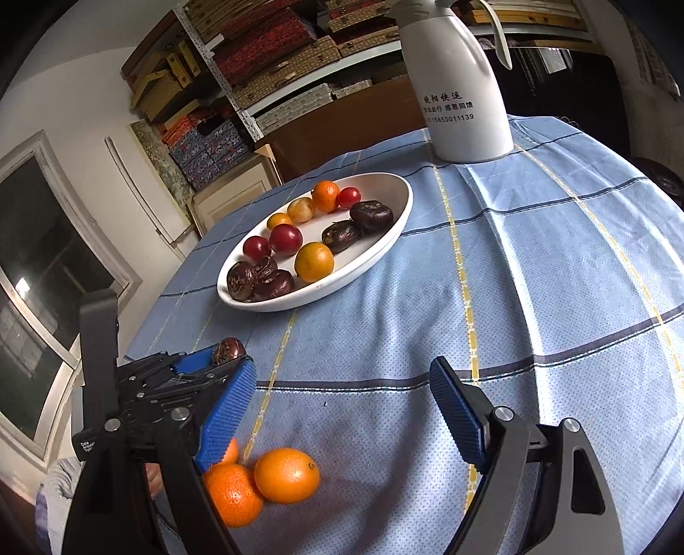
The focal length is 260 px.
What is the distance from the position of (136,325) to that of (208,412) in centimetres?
137.7

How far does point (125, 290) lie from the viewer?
104.0cm

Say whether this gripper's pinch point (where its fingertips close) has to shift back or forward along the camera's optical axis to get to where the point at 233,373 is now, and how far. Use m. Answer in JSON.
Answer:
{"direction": "back", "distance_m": 0.031}

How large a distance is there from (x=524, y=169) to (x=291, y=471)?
15.52 inches

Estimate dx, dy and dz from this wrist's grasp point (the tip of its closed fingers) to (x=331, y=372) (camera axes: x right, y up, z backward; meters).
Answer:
(-0.010, -0.023, -0.057)

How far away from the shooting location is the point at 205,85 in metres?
1.018

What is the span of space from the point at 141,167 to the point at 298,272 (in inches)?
61.11

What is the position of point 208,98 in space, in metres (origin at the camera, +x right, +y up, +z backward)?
(-0.868, 1.235, -1.187)

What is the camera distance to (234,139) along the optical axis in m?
1.170

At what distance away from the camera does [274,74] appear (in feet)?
2.783

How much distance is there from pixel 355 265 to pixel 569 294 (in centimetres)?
16.5

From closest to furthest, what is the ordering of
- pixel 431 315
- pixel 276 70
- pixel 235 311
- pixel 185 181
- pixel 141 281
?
pixel 431 315, pixel 235 311, pixel 276 70, pixel 141 281, pixel 185 181

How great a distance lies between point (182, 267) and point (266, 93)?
0.927m

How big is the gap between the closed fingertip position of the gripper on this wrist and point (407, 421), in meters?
0.054

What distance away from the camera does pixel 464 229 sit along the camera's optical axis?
0.231 m

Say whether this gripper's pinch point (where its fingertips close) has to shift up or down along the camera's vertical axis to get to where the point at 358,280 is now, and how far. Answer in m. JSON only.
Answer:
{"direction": "up", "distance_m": 0.046}

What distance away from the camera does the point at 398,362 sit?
0.169 metres

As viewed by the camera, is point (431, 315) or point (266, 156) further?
point (266, 156)

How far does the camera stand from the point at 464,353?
0.149 metres

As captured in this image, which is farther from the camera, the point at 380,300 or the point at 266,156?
the point at 266,156

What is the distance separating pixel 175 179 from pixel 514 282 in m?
1.772

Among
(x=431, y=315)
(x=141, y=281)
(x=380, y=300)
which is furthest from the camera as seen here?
(x=141, y=281)

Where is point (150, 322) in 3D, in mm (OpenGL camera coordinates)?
(-394, -65, -429)

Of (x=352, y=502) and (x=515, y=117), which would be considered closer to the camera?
(x=352, y=502)

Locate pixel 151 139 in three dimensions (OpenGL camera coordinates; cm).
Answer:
(-118.7, 93.0, -108.9)

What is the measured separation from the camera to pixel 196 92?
1.044 m

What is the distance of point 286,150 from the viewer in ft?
3.680
